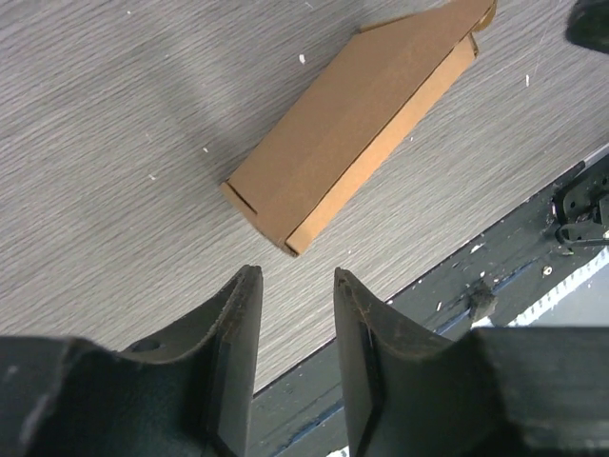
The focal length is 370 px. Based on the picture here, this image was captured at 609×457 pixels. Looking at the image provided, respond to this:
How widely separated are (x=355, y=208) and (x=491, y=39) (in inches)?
6.20

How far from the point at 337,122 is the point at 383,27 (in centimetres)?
7.5

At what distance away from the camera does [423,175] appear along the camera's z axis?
28.1cm

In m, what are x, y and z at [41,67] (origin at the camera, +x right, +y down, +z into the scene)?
(-0.132, -0.081, 0.184)

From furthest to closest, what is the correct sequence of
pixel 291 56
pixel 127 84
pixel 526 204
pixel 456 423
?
pixel 526 204, pixel 291 56, pixel 127 84, pixel 456 423

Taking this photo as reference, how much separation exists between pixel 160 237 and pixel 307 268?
10.2 cm

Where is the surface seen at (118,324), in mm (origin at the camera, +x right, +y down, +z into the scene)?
(-118, 59, 234)

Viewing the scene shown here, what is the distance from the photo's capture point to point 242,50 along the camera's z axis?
0.701 feet

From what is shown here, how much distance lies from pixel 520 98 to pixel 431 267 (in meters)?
0.15

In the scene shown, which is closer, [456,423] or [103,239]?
[456,423]

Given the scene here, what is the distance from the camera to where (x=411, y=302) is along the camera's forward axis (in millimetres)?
312

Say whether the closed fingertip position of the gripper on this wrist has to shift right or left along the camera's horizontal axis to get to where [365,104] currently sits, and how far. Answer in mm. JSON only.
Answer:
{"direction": "right", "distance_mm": 30}

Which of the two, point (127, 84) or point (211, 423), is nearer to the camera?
point (211, 423)

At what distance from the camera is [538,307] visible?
0.37 metres

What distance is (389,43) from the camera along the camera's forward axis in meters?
0.18

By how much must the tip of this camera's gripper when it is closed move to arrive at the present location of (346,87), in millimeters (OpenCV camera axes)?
(24, -90, 38)

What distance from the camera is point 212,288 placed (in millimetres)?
248

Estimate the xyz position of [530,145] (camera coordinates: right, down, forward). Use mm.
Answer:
(188, -71, 309)

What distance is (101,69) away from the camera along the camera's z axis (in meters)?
0.19

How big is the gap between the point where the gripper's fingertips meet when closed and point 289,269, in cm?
11.6

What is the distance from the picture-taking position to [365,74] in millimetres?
179

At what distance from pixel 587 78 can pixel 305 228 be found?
0.31 meters

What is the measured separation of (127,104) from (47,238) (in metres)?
0.09

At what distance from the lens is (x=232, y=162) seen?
23.0cm

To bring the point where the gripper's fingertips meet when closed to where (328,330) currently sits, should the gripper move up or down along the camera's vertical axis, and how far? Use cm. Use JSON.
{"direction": "down", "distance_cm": 6.0}

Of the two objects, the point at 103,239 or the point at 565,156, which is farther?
the point at 565,156

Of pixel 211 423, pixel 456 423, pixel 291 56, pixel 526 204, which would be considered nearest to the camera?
pixel 456 423
